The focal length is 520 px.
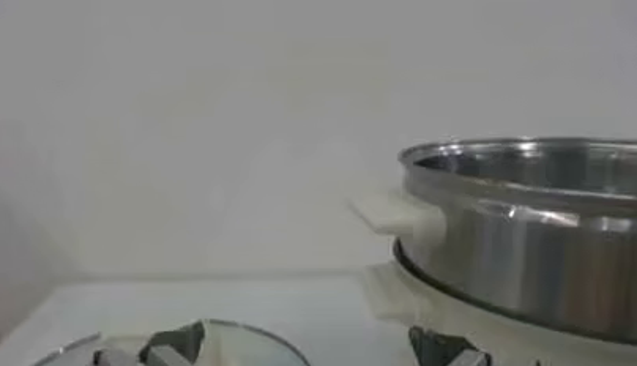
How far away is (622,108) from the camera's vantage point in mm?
731

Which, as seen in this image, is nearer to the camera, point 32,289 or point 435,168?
point 435,168

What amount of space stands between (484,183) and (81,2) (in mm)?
579

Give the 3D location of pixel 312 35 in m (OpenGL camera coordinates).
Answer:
(-0.009, 0.191, -0.686)

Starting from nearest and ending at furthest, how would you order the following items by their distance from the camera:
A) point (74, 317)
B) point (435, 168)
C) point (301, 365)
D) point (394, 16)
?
point (435, 168), point (301, 365), point (74, 317), point (394, 16)

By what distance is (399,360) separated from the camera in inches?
21.36

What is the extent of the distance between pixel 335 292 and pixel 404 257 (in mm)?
359

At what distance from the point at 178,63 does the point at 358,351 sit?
1.391ft

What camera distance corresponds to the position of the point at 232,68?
68.6cm

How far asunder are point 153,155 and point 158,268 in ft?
0.539

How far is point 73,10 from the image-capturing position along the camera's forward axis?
0.652 metres

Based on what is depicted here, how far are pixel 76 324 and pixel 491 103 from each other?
0.609 meters

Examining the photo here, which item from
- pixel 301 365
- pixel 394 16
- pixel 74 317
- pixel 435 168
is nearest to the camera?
pixel 435 168

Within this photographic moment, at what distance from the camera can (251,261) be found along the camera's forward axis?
74.3 centimetres

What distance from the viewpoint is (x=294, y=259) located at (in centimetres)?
74.9

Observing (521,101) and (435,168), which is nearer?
(435,168)

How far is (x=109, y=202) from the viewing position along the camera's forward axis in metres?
0.707

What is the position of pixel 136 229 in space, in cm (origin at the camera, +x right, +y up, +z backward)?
(-25.9, -6.6, -71.9)

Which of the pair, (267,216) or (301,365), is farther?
(267,216)

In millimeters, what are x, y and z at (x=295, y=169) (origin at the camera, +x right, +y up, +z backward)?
(-33, 18, -722)

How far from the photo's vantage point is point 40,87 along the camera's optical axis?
0.667 meters

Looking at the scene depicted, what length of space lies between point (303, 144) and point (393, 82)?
0.476 ft

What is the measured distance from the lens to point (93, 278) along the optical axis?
72.4 centimetres
